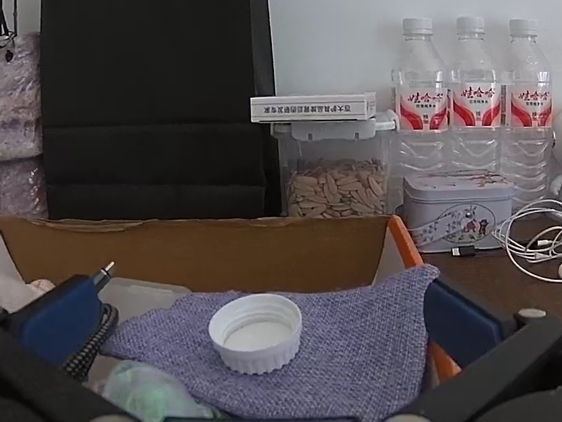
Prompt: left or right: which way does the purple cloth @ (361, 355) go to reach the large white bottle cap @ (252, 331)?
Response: left

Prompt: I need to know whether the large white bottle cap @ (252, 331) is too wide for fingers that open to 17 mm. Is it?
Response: yes

